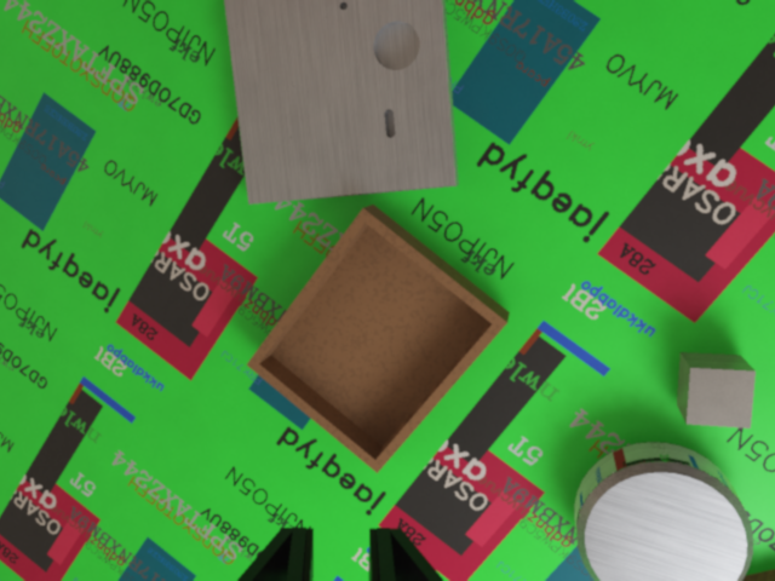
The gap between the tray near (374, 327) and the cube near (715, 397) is 3.6 in.
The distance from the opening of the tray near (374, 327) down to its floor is 0.8 in.
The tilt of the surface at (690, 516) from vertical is 90 deg.
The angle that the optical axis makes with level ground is 74 deg.
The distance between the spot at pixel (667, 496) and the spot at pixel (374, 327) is 6.9 in.
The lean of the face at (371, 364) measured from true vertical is 90 deg.
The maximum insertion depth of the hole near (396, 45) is 0.3 in.
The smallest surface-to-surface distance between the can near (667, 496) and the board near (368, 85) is 6.6 in.
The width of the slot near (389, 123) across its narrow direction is 0.2 in.
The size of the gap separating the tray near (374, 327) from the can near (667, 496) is 3.5 in.
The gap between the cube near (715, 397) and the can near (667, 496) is 0.8 in.
